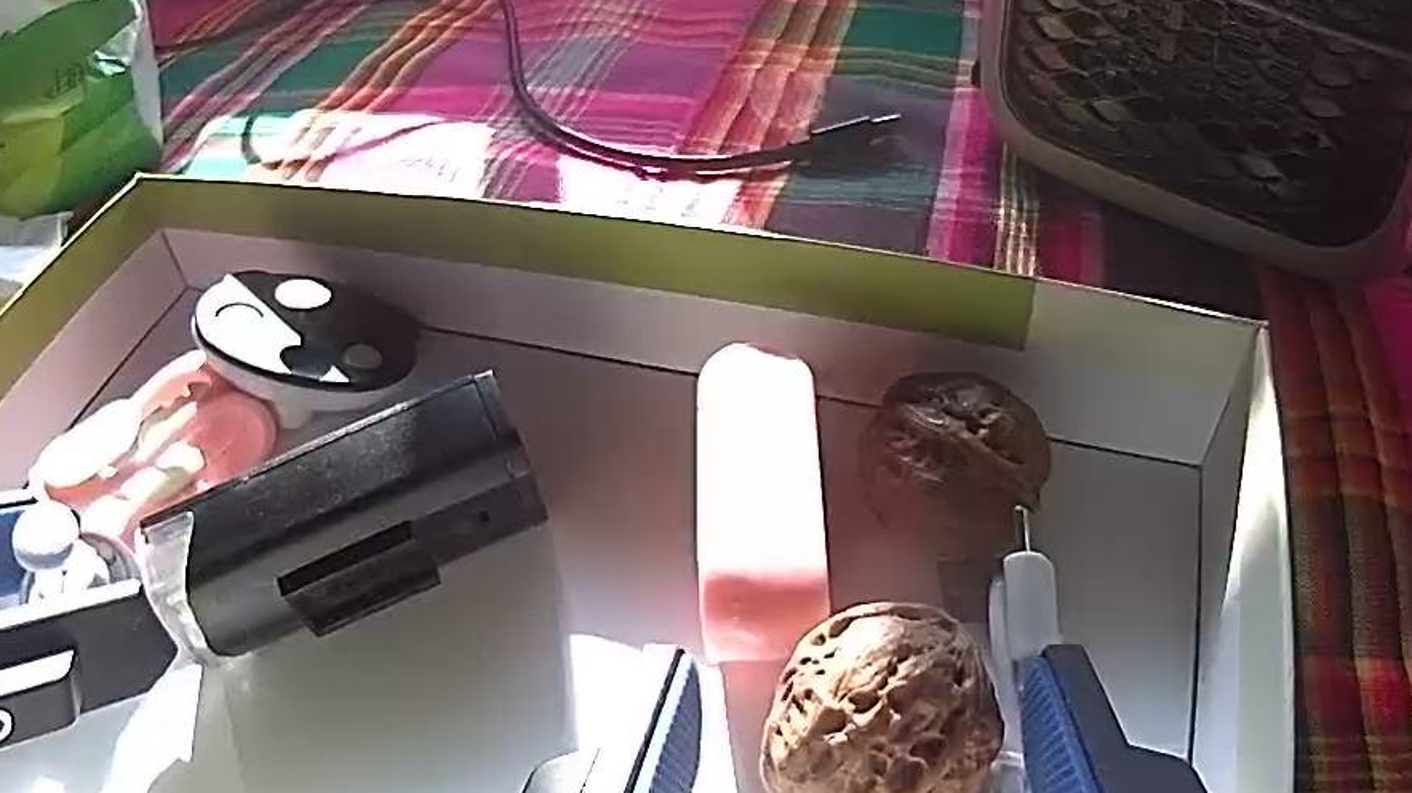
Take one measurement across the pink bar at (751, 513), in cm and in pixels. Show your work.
Actual span ≈ 1.8 cm
Endpoints: (696, 517), (824, 510)
Apparent span = √((824 − 696)² + (517 − 510)²) = 128 px
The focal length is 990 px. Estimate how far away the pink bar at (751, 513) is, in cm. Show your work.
Distance = focal length × actual span / apparent span = 990 × 1.8 / 128 = 13.9 cm
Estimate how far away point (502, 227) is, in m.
0.169
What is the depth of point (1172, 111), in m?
0.195
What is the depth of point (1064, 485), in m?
0.169
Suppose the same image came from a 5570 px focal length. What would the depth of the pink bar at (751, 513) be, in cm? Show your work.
Distance = focal length × actual span / apparent span = 5570 × 1.8 / 128 = 78.3 cm
